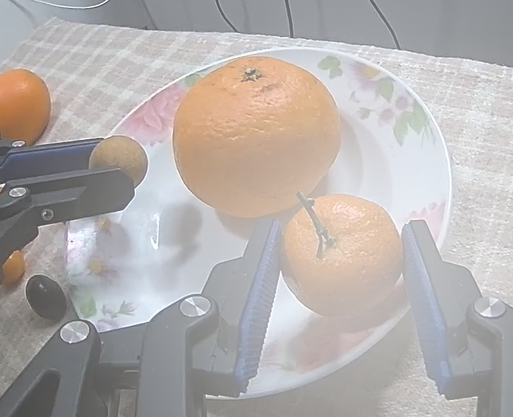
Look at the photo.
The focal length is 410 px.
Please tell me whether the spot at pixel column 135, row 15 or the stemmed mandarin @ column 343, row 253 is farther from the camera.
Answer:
Looks like the spot at pixel column 135, row 15.
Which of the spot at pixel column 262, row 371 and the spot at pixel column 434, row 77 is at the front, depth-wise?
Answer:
The closer one is the spot at pixel column 262, row 371.
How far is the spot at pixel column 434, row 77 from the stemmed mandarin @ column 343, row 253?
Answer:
roughly 16.0 cm
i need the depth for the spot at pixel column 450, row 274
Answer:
9.0 cm or so.
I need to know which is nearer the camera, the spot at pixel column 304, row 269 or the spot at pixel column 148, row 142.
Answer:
Should be the spot at pixel column 304, row 269.
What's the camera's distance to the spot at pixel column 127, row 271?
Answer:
Estimated at 18.6 cm.
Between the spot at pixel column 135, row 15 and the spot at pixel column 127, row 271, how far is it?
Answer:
58.6 cm
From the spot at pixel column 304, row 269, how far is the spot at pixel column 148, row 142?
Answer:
14.3 cm
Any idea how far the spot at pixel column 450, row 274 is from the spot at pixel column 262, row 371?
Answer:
Close to 7.2 cm.
